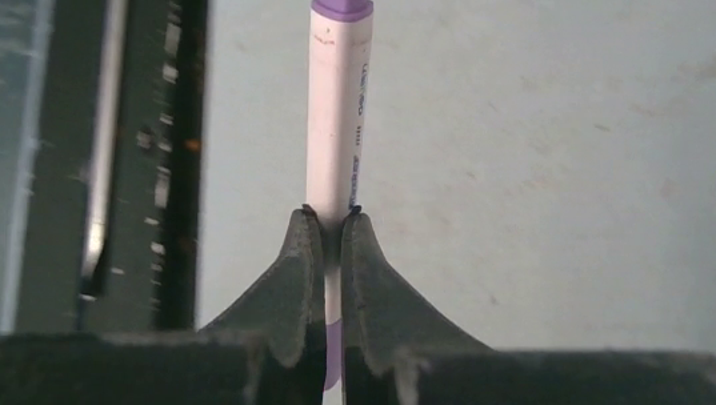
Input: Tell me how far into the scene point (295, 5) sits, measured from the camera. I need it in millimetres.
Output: 334 millimeters
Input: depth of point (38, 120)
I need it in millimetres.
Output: 399 millimeters
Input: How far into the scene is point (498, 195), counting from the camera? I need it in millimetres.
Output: 277 millimeters
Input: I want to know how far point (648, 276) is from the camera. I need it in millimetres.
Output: 250 millimeters
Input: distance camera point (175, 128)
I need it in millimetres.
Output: 357 millimeters
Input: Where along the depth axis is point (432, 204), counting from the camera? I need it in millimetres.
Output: 289 millimeters
